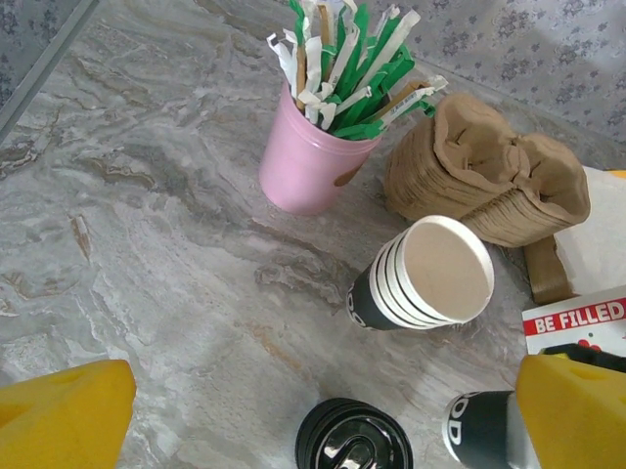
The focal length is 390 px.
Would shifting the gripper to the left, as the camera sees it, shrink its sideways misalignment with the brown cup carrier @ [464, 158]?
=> No
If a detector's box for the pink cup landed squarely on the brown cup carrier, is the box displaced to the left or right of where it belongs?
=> Right
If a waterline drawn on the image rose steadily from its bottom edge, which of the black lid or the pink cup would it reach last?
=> The pink cup
